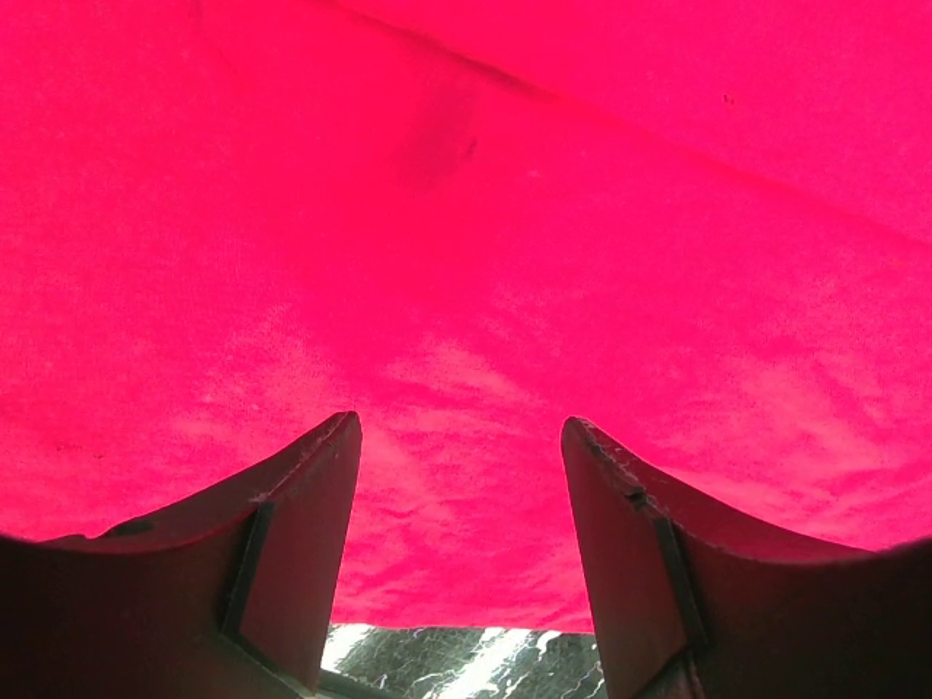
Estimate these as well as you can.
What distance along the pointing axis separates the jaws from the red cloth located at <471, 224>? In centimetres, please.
It's 8.1 cm.
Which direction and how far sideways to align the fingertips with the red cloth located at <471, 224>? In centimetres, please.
Close to 0.2 cm right.
